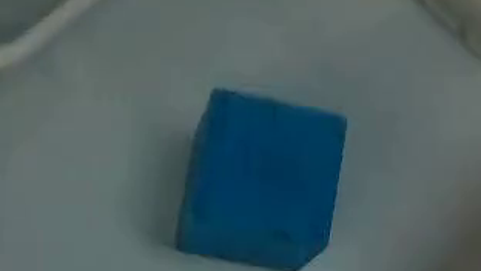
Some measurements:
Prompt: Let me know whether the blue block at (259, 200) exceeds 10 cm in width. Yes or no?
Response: no

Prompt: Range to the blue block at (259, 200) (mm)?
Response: 324

